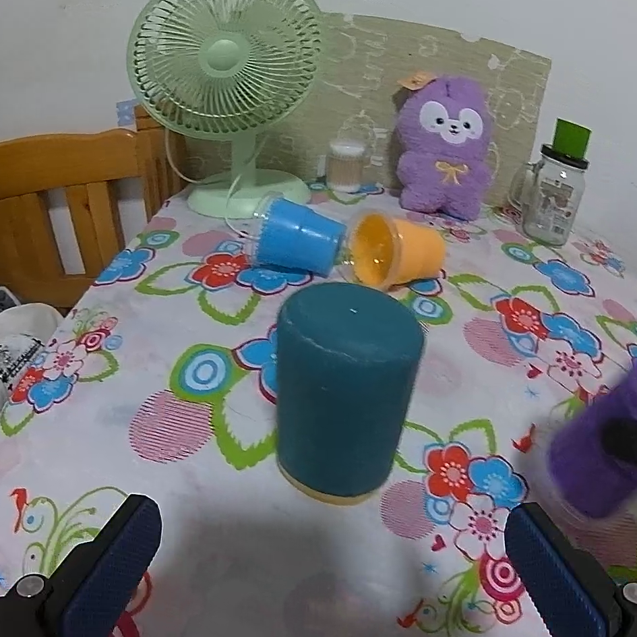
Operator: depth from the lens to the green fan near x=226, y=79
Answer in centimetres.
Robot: about 33.2 cm
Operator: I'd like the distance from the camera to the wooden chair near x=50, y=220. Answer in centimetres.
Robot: about 63.0 cm
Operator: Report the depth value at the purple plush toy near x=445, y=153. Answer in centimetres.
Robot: about 48.4 cm
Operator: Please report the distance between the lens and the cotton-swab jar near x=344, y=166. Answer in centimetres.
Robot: about 55.7 cm
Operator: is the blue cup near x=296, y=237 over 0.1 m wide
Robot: no
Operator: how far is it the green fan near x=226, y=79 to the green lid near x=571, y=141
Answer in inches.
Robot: about 17.2 in
